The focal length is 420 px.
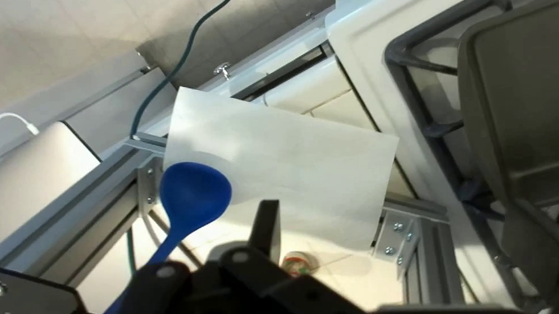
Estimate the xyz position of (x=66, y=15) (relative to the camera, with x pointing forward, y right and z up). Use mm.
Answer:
(1563, -747, 501)

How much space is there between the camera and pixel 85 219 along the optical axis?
1.419 feet

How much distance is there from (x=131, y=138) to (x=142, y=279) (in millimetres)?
490

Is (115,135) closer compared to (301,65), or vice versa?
(301,65)

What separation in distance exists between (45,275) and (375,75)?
0.384 m

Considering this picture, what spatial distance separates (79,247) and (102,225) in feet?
0.131

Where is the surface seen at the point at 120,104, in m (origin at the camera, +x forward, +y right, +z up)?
(1.323, -0.479, 0.160)

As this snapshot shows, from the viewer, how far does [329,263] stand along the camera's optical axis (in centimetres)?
61.7

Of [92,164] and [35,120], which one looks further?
[35,120]

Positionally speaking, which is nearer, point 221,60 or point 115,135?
point 115,135

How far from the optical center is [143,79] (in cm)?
146.6

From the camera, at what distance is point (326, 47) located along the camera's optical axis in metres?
0.533

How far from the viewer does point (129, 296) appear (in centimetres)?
10.1

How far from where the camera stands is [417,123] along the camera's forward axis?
48.8 cm

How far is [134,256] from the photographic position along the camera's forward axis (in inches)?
23.69

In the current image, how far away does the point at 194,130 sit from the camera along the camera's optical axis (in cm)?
52.7

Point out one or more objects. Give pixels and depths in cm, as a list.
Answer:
- hanging blue ladle [195,194]: 51.1 cm

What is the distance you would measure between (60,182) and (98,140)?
60.9 centimetres
